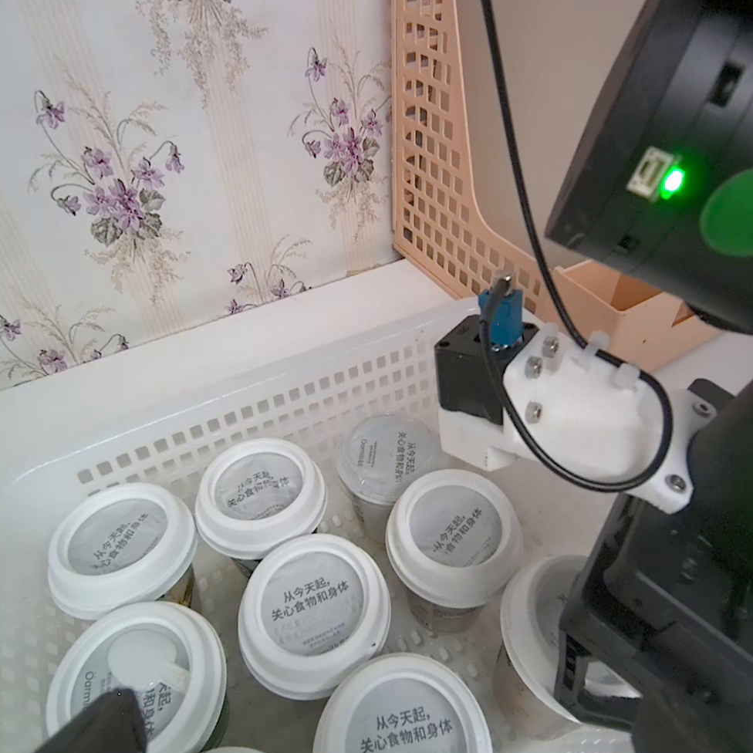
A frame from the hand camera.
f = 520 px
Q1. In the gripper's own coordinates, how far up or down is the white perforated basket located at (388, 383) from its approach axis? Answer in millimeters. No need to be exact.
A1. Down 53 millimeters

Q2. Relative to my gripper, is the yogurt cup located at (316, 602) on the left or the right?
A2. Left

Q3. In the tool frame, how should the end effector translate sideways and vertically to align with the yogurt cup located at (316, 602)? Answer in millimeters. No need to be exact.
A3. Left 36 millimeters, down 96 millimeters

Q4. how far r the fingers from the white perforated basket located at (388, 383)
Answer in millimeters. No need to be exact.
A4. Roughly 269 millimeters

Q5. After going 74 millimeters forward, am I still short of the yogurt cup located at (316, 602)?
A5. Yes

